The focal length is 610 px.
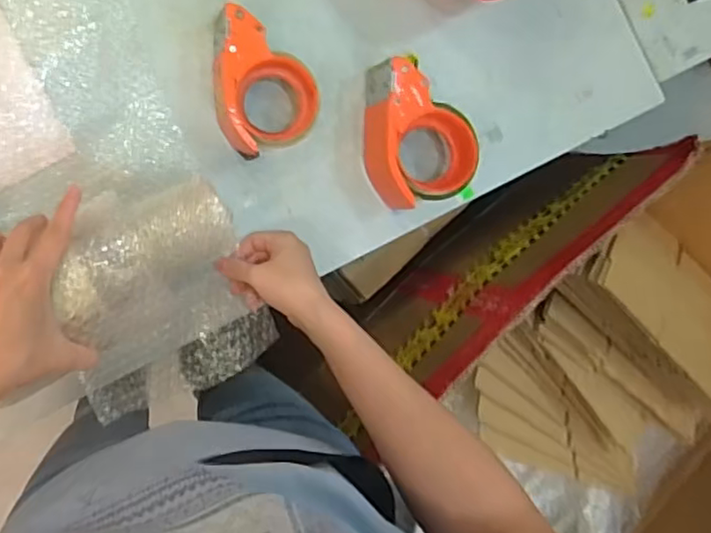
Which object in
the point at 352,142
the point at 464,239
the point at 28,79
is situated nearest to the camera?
the point at 28,79

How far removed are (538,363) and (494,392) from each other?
70 mm

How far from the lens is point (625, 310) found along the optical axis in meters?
0.849

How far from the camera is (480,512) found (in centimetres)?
43.5

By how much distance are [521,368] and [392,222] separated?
1.170ft

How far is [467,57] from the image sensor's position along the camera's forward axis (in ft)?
2.221

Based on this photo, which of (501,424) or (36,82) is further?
(501,424)

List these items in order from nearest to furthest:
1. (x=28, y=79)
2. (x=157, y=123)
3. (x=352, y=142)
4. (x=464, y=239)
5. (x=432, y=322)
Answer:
1. (x=28, y=79)
2. (x=157, y=123)
3. (x=352, y=142)
4. (x=432, y=322)
5. (x=464, y=239)

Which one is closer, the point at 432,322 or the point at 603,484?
the point at 432,322

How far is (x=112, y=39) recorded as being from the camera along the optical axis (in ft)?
1.717

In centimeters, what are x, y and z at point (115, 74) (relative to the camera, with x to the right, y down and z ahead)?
(-22.9, -18.5, 53.2)

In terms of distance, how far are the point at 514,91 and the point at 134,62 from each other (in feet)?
1.352

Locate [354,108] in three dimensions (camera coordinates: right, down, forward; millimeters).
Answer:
(-4, -167, 632)

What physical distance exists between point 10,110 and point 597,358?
30.61 inches

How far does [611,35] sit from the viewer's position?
731 mm

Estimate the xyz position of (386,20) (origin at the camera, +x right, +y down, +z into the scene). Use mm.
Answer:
(31, -262, 637)

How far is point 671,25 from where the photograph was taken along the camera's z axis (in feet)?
2.484

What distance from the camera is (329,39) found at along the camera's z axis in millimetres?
614

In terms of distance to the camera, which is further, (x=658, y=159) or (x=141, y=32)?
(x=658, y=159)

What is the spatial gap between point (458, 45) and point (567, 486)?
67.0 cm

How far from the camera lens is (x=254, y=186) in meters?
0.603

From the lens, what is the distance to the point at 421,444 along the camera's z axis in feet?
1.513

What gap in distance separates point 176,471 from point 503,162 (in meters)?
0.477
